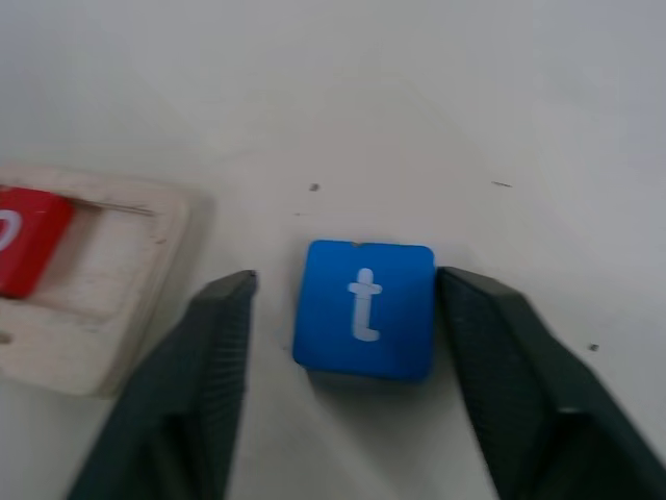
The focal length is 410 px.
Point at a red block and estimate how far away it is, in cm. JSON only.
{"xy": [26, 239], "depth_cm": 12.1}
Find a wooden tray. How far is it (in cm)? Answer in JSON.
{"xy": [99, 292], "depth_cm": 11.9}
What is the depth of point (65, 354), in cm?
10.7
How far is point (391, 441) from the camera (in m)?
0.103
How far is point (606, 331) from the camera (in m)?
0.108
